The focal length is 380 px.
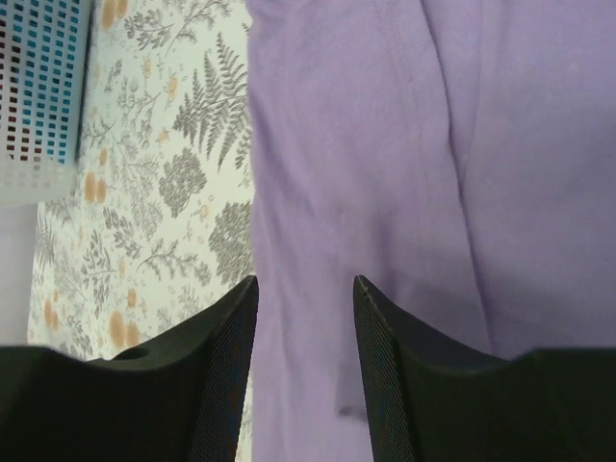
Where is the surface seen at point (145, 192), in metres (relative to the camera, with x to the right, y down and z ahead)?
(-0.155, -0.040, 0.359)

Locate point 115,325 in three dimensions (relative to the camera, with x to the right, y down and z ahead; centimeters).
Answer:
(-21.2, 9.9, 41.1)

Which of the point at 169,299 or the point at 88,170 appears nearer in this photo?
the point at 169,299

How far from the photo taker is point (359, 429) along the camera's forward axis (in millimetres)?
188

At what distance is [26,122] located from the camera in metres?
0.424

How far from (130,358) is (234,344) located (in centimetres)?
3.3

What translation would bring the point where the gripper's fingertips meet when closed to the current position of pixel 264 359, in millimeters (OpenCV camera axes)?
(-26, 58, 86)

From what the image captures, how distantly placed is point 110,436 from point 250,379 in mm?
211

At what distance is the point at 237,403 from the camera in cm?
10.5

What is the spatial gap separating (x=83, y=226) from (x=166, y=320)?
236 mm

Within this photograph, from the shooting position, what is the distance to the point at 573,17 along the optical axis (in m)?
0.133

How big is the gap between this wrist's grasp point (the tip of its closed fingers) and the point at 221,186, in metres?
0.151

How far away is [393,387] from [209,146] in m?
0.249

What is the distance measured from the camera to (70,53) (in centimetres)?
44.5

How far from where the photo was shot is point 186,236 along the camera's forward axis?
1.013 ft

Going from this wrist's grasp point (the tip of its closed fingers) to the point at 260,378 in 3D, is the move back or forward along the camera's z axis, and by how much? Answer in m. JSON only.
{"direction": "forward", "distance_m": 0.089}

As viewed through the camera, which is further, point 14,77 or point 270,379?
point 14,77

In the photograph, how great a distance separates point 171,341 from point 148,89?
33.9 cm

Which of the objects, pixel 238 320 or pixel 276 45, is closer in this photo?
pixel 238 320

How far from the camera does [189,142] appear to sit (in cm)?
30.7

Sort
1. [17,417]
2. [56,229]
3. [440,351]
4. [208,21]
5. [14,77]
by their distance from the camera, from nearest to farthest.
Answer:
[17,417], [440,351], [208,21], [14,77], [56,229]

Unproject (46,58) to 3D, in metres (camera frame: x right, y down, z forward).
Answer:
(-0.297, -0.201, 0.425)

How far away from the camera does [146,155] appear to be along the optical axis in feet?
1.173

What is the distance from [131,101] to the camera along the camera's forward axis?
1.255 ft

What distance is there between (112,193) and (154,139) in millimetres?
111

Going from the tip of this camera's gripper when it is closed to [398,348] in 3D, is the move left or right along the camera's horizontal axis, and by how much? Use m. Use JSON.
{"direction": "right", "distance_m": 0.021}

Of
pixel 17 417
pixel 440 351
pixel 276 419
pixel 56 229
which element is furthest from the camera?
pixel 56 229
